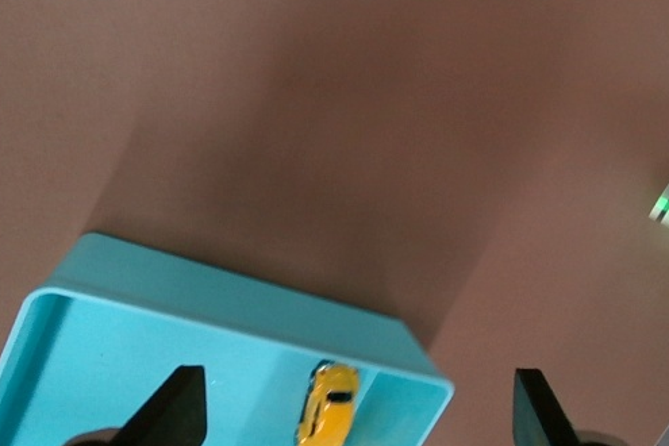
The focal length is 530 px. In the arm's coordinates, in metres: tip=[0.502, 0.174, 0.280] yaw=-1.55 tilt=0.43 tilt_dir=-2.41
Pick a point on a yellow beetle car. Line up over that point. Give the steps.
Yellow beetle car: pixel (326, 408)
Going straight down, the gripper lands at: (277, 124)
Gap right in the image: about 0.012 m
Gap up in the image: about -0.264 m
Image right, in the arm's axes = (cos(yaw), sin(yaw)) = (cos(-1.55), sin(-1.55)) = (0.021, -1.000)
Image up, in the arm's axes = (-sin(yaw), cos(yaw)) = (1.000, 0.021)
Move = gap right * image right + gap up * image up = 0.012 * (0.021, -1.000) + (-0.264) * (1.000, 0.021) = (-0.264, -0.018) m
Target = tip + move = (0.502, 0.174) + (-0.264, -0.018) = (0.238, 0.156) m
Distance to move = sqrt((-0.264)^2 + (-0.018)^2) = 0.265 m
Lined up before moving (within 0.02 m)? 0.265 >= 0.02, so no
